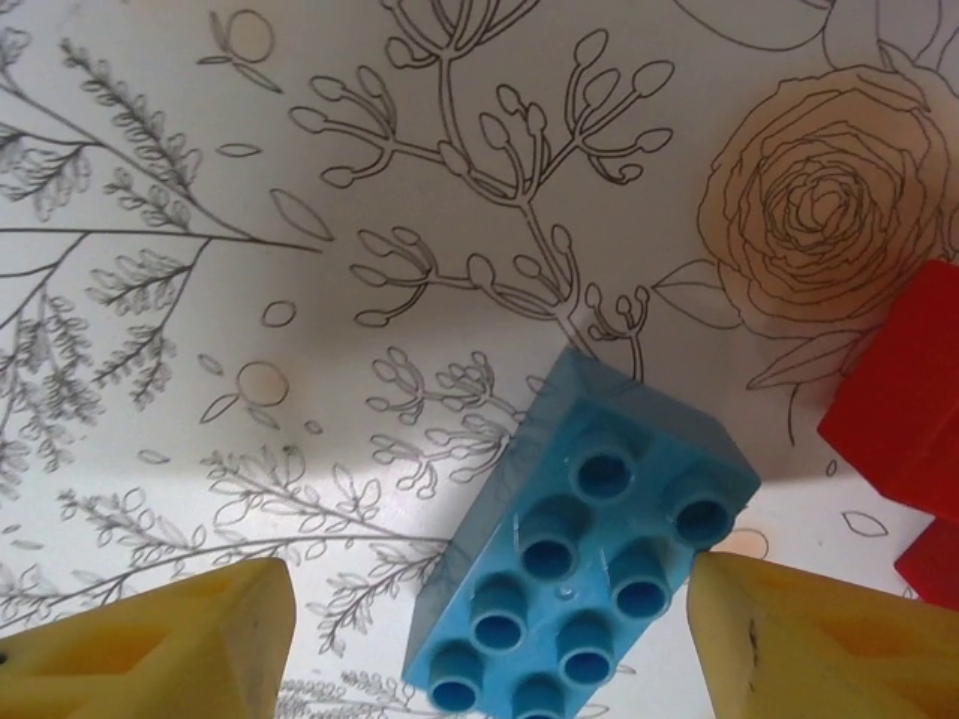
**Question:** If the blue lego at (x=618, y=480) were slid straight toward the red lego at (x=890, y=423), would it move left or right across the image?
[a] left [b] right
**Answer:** [b]

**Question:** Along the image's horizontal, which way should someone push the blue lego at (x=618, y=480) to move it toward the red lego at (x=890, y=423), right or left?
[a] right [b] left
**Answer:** [a]

